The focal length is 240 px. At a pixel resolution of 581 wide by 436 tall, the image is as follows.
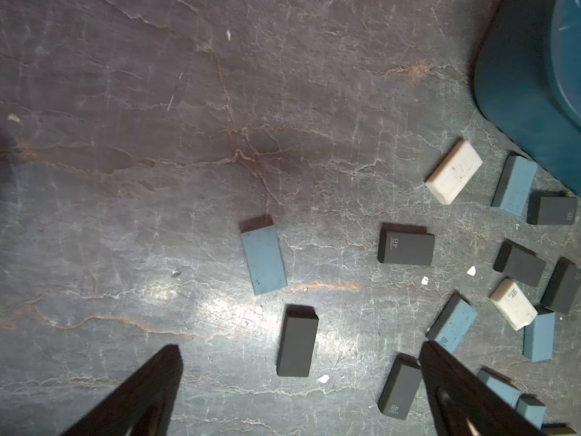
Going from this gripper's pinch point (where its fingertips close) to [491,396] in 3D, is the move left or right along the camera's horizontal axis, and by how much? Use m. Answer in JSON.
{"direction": "right", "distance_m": 0.051}

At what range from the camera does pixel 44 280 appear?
16.3 centimetres

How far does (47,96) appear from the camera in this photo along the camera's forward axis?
0.153 meters

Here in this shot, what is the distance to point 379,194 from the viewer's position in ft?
0.636

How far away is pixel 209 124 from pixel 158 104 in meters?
0.032

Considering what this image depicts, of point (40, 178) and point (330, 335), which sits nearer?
point (40, 178)

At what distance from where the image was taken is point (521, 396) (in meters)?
0.242

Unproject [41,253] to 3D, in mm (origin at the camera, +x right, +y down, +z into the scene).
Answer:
(-157, 21, 161)

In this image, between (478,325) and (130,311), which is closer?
(130,311)

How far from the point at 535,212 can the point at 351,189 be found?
0.177 metres

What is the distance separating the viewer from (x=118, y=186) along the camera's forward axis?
16.4 centimetres

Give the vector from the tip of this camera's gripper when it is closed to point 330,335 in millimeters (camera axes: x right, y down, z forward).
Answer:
(29, 40, 105)

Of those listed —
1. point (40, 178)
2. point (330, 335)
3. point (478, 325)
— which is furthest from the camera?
point (478, 325)

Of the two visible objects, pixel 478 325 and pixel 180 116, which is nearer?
pixel 180 116

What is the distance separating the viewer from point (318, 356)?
0.201m

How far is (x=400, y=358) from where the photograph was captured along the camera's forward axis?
21.4cm

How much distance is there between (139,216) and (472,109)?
0.885ft

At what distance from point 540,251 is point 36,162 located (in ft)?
1.341

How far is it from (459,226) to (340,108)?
142 millimetres

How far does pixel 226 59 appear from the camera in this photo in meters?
0.166

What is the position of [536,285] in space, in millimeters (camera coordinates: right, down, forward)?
(231, 59, 219)

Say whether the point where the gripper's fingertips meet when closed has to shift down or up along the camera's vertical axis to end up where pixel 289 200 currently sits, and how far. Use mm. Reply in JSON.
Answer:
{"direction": "up", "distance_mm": 62}

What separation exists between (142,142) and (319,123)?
0.396ft

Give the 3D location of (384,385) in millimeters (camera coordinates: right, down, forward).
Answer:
(83, 138, 214)

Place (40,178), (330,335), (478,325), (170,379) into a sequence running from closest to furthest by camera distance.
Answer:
1. (170,379)
2. (40,178)
3. (330,335)
4. (478,325)

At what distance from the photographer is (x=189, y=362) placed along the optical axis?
18.4cm

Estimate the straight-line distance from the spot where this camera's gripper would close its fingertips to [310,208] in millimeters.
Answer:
108
